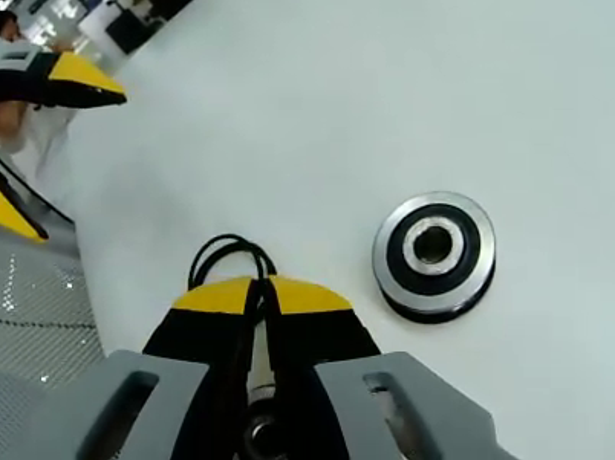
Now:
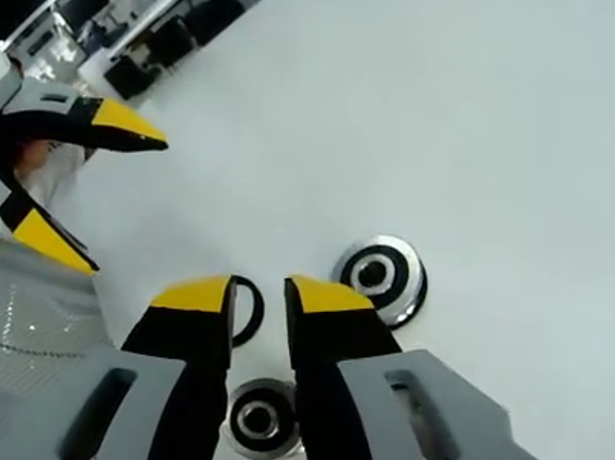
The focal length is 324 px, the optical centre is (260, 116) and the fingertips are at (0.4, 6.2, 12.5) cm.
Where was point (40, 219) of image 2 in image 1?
out of view
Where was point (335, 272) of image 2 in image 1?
[379, 240]
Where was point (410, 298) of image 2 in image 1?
[479, 279]
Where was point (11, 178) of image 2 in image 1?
out of view
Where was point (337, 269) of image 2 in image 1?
[381, 236]
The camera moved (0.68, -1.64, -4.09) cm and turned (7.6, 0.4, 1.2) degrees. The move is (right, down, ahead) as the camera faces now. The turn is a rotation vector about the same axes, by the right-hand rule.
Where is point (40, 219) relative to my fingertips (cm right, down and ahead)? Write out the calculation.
Same point in image 1: out of view, so can't triangulate
Depth by eye ≈ 13.1 cm
Right of the camera ≈ -11.2 cm
Down from the camera ≈ 5.2 cm
From the fingertips = (right, down, depth) − fingertips = (-11.2, 5.2, 13.1) − (0.4, 6.2, 12.5) = (-11.6, -1.0, 0.6) cm
Would closing now pinch that exact spot? no
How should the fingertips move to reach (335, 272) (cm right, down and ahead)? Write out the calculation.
Same point in image 1: (379, 240)
Lens distortion: large, but it mostly cancels out here
With the camera's turn undone = (379, 240) rotated by (-7.6, -0.4, -1.2) degrees = (387, 289)
Shift in x = 387 − 335 = 52 px
Pixels from centre = 387 − 260 = 127 px
Depth = (focal length × move right − pixels from centre × move ahead) / shift = (324 × 0.68 − 127 × (-4.09)) / 52 = (220.32 − (-519.43)) / 52 = 739.75 / 52 = 14.2 cm
Right of the camera ≈ 3.6 cm
Down from the camera ≈ 7.6 cm
From the fingertips = (right, down, depth) − fingertips = (3.6, 7.6, 14.2) − (0.4, 6.2, 12.5) = (3.2, 1.4, 1.7) cm
Would closing now pinch that exact spot? no
